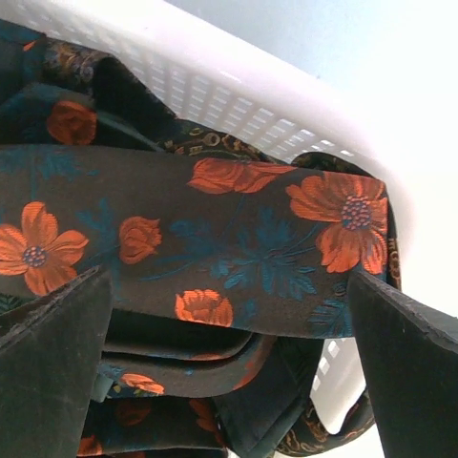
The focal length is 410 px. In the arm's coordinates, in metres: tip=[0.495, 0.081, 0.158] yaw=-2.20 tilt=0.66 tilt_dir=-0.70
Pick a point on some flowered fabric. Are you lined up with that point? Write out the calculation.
Flowered fabric: pixel (3, 178)
Spot straight below the gripper: (225, 275)
Error right in the picture ≈ -0.082 m
Error up in the picture ≈ 0.036 m
Picture right, in the arm's axes = (cos(yaw), sin(yaw)) = (cos(-2.20), sin(-2.20)) = (-0.589, -0.808)
Picture up, in the arm's axes = (-sin(yaw), cos(yaw)) = (0.808, -0.589)
Move = error right × picture right + error up × picture up = -0.082 × (-0.589, -0.808) + 0.036 × (0.808, -0.589) = (0.077, 0.045) m
Target = tip + move = (0.495, 0.081) + (0.077, 0.045) = (0.572, 0.126) m
Length of the move = √(0.077² + 0.045²) = 0.089 m
Lined up (within 0.02 m)? 0.089 ≥ 0.02, so no
